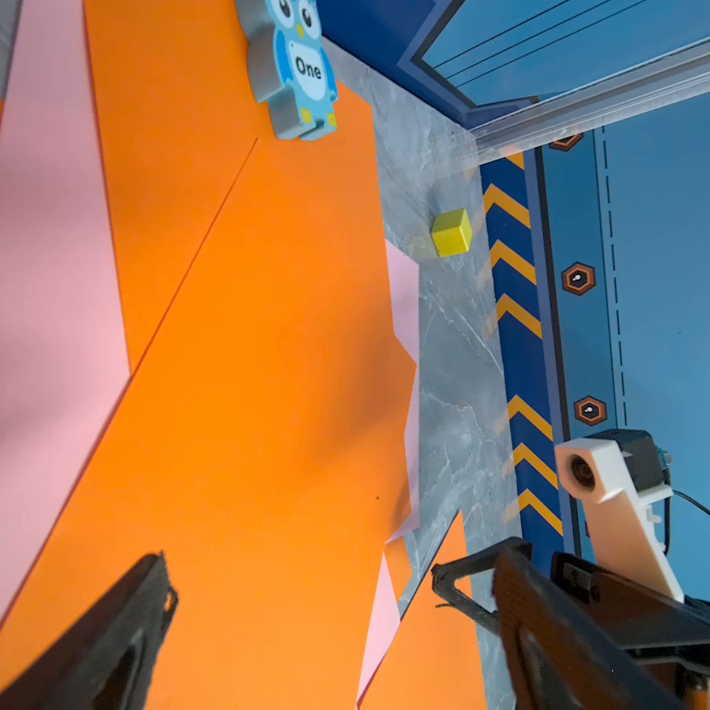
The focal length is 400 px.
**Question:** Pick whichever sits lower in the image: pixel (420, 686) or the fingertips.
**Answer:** pixel (420, 686)

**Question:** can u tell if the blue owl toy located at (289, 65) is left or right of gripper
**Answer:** left

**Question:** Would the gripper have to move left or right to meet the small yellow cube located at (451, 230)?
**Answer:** right

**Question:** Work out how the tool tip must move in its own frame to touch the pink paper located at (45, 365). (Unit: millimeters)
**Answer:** left: 87 millimeters, up: 30 millimeters, forward: 42 millimeters

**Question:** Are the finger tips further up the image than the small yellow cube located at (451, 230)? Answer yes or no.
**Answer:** no

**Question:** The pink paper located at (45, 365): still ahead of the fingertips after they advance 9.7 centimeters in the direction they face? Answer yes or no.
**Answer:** no

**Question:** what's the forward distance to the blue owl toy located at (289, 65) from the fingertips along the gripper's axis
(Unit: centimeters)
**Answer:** ~17.4 centimeters

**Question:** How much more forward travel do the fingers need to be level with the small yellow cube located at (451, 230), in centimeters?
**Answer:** ~32.6 centimeters

